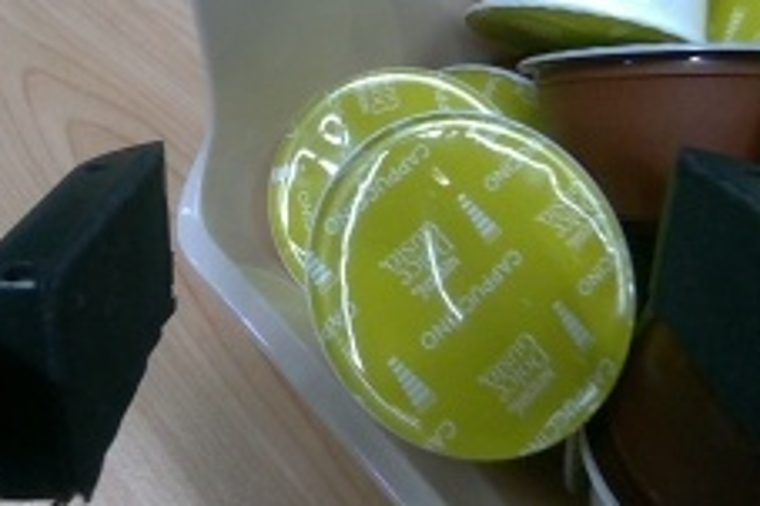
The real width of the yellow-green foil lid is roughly 0.053m.
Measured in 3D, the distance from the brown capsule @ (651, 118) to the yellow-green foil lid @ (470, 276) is 0.038m.
